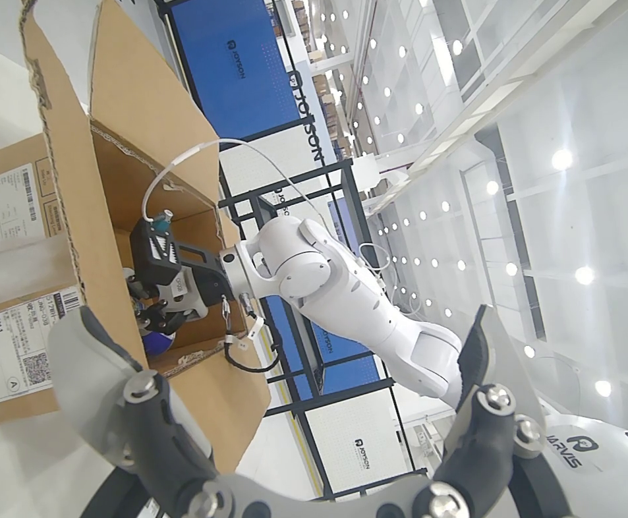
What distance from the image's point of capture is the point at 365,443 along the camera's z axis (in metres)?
3.38

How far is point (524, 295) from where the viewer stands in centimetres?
408.9

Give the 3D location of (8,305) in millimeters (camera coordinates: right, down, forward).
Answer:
(-260, 38, 260)

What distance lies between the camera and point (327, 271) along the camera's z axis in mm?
415

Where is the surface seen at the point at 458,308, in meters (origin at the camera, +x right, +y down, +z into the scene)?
(2.728, 0.924, 5.755)

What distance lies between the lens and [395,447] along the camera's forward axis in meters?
3.37

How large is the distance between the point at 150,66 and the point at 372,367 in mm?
3297

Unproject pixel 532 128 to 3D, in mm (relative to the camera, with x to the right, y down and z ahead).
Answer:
(2367, -1418, 3403)

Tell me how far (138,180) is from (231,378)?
10.56 inches

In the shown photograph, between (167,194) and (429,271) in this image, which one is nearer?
(167,194)

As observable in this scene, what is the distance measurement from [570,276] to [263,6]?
14.054 feet

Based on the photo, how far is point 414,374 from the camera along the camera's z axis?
43.2 cm

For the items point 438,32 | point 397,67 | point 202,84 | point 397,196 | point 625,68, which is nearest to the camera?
point 625,68

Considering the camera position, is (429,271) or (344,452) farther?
(429,271)

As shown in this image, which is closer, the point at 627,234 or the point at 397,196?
the point at 627,234

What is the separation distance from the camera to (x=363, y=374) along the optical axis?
3251 millimetres

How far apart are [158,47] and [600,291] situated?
483.8 centimetres

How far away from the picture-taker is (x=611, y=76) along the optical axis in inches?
94.43

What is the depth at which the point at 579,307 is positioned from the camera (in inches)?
129.17

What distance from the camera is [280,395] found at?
3.29 m

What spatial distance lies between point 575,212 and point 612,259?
592mm

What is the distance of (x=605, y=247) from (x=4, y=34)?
14.260ft

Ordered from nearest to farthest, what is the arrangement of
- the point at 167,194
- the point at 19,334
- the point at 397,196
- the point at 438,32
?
the point at 19,334, the point at 167,194, the point at 438,32, the point at 397,196
